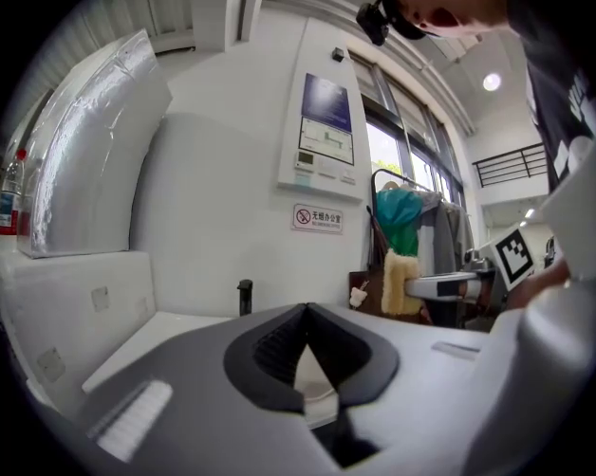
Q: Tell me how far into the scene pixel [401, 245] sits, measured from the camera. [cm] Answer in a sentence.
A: Looking through the camera, pixel [401, 245] is about 63.4 centimeters away.
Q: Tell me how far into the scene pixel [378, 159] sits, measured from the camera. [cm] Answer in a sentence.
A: Looking through the camera, pixel [378, 159] is about 121.9 centimeters away.
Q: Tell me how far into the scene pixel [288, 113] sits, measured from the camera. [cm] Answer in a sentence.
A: Looking through the camera, pixel [288, 113] is about 56.5 centimeters away.
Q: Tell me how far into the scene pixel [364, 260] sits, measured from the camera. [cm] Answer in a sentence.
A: Looking through the camera, pixel [364, 260] is about 66.7 centimeters away.
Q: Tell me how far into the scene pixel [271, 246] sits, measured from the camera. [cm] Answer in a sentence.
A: Looking through the camera, pixel [271, 246] is about 56.8 centimeters away.
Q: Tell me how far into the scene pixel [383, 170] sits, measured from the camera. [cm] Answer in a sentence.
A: Looking through the camera, pixel [383, 170] is about 69.8 centimeters away.
